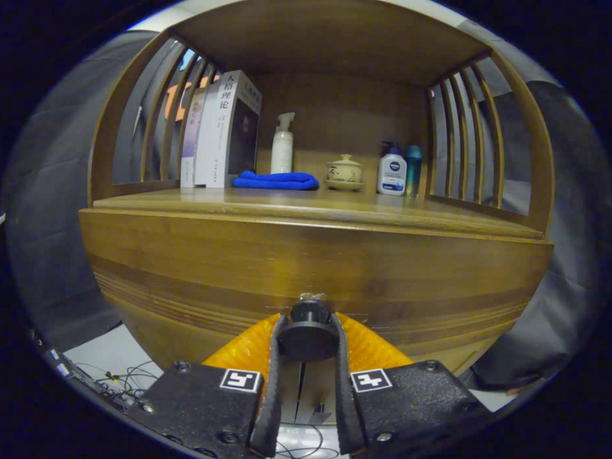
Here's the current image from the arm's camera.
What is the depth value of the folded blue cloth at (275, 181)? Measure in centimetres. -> The camera is 32.8 centimetres from the folded blue cloth at (275, 181).
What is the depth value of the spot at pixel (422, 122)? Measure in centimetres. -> The camera is 40.0 centimetres from the spot at pixel (422, 122).
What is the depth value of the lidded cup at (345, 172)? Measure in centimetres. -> The camera is 38.3 centimetres from the lidded cup at (345, 172).
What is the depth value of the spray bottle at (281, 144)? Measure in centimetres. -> The camera is 40.4 centimetres from the spray bottle at (281, 144).
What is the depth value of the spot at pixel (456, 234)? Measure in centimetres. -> The camera is 12.7 centimetres from the spot at pixel (456, 234).
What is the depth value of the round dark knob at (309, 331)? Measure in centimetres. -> The camera is 10.3 centimetres from the round dark knob at (309, 331).
